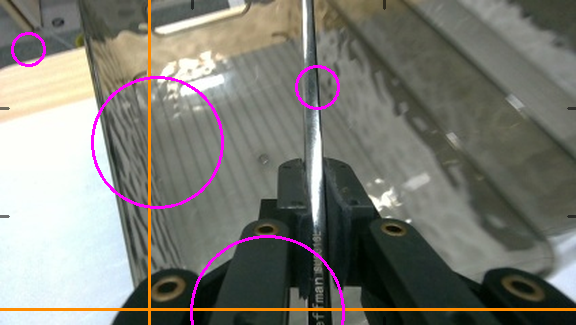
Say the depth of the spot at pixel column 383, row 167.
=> Roughly 8.6 inches from the viewpoint.
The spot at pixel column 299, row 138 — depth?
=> That's 9.0 inches.
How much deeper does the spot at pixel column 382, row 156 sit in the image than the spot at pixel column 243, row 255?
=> Around 6.2 inches deeper.
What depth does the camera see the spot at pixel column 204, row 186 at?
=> I'd say 8.2 inches.
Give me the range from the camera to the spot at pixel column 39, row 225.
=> I'd estimate 7.5 inches.
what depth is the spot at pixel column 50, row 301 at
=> About 6.7 inches.
